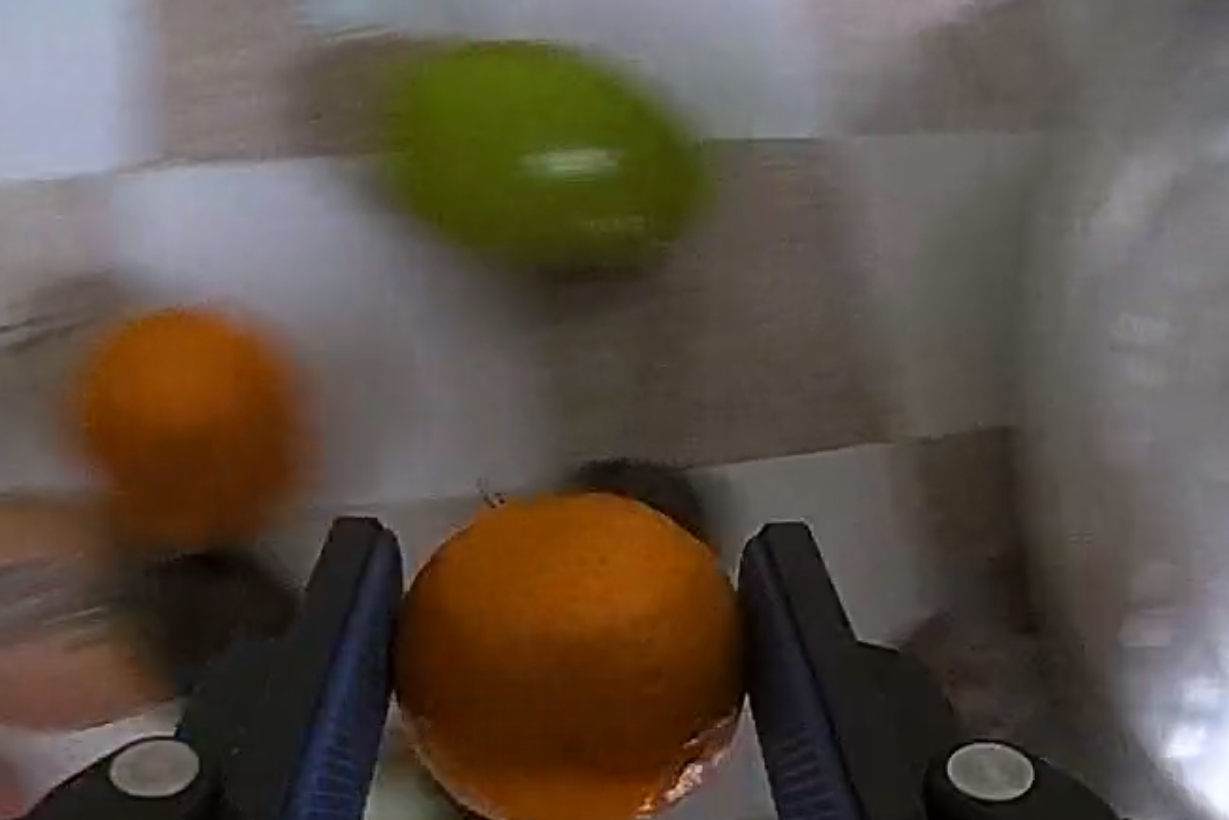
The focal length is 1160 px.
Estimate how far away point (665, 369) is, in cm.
20.3
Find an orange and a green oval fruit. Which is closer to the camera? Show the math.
Orange: at (572, 641), depth ~ 10.3 cm
Green oval fruit: at (531, 153), depth ~ 17.9 cm
Compare the depths: 10.3 < 17.9
Closer to the camera: orange
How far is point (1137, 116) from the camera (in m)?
0.210
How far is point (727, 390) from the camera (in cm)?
20.4
